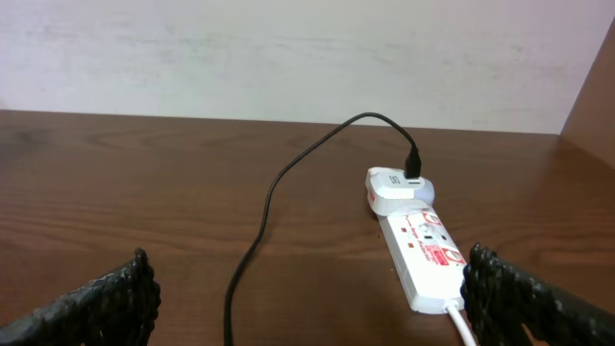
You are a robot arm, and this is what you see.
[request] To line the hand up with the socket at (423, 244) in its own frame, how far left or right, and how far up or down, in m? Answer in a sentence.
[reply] In the tool frame, pointing the fingers straight at the socket at (423, 244) calls for a shift of 0.113 meters to the right and 0.117 meters down.
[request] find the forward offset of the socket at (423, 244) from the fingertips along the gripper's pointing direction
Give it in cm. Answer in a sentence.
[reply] Along where the gripper points, the separation between its tips and the socket at (423, 244) is 17.3 centimeters.
